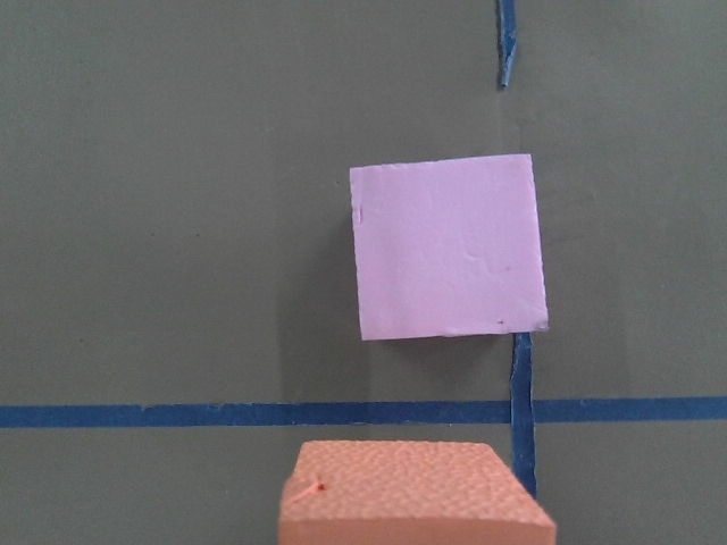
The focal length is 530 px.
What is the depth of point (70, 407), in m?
0.24
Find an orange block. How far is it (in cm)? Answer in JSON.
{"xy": [415, 495], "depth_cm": 10.3}
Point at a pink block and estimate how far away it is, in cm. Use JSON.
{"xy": [449, 245], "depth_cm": 17.8}
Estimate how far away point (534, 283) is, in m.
0.17
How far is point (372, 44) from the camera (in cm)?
24.6
